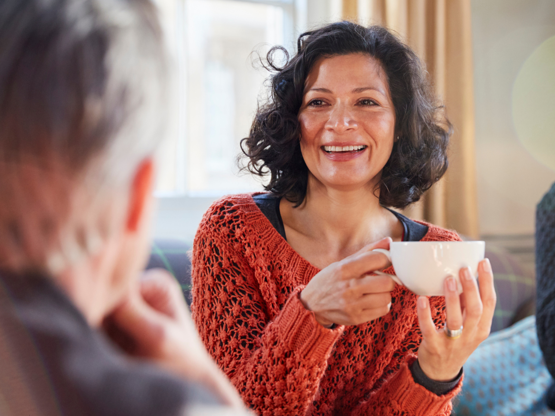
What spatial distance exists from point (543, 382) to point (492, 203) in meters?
0.89

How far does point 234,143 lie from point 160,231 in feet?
1.76

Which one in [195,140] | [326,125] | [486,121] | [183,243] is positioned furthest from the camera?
[486,121]

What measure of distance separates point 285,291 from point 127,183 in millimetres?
590

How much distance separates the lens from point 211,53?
5.57 feet

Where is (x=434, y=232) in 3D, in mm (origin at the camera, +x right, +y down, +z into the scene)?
(266, 42, 858)

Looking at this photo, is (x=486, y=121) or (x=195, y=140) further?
(x=486, y=121)

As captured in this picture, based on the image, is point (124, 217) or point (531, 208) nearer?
point (124, 217)

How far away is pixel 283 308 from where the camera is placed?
0.62 meters

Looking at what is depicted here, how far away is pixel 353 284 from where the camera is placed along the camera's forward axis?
1.80 feet

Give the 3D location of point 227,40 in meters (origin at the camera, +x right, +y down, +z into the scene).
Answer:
(-0.17, -0.57, 1.78)

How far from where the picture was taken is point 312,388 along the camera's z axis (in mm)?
610

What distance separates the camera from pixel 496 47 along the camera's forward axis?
1836 mm

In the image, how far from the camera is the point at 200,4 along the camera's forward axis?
5.30 feet

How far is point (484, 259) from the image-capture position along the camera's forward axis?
1.63 ft

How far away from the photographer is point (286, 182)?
88 cm

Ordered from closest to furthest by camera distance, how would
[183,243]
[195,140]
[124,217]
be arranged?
[124,217]
[183,243]
[195,140]

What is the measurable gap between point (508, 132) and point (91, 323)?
1947mm

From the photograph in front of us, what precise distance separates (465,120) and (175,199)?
1075 millimetres

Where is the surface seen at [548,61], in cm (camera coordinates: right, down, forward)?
(99, -53, 181)

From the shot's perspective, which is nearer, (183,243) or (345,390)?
(345,390)

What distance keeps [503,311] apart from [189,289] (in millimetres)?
898

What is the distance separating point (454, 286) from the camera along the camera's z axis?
1.58ft
